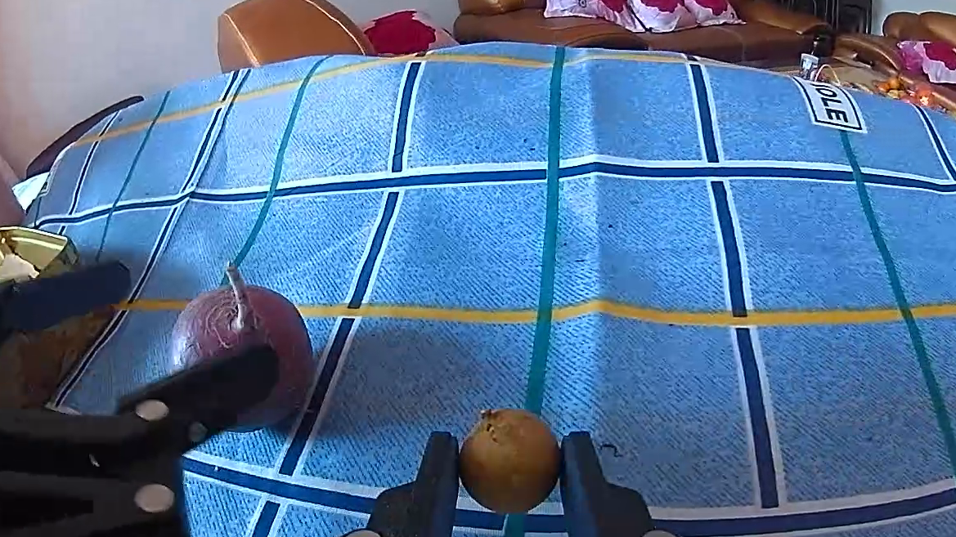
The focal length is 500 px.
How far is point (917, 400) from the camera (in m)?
0.135
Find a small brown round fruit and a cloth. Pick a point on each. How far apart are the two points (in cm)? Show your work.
Small brown round fruit: pixel (509, 458), depth: about 10.9 cm
Cloth: pixel (663, 246), depth: about 19.8 cm
Difference across the image: about 8.8 cm
Depth difference = 19.8 - 10.9 = 8.9 cm
Distance = sqrt(difference across the image^2 + depth difference^2) = sqrt(8.8^2 + 8.9^2) = 12.5 cm
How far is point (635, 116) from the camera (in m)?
0.227
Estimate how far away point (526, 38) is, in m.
1.810
